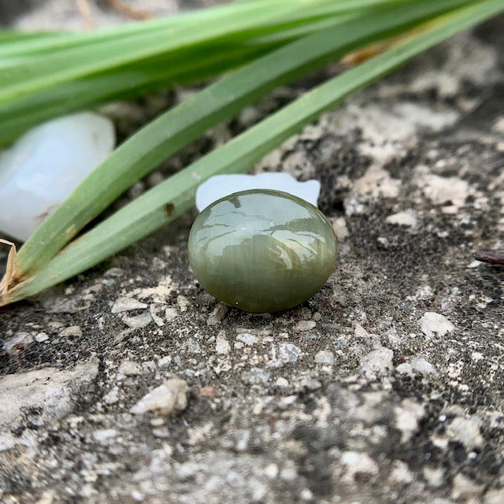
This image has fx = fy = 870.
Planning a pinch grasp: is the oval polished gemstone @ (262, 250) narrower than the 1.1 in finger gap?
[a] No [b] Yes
b
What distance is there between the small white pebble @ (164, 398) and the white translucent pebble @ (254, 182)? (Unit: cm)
2.9 cm
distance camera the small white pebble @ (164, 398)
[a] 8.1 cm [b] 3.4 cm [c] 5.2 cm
a
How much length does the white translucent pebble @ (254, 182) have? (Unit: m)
0.014 m
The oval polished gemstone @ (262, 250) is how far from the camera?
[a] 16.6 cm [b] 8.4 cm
b
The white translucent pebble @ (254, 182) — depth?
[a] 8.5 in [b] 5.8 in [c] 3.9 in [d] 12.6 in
c
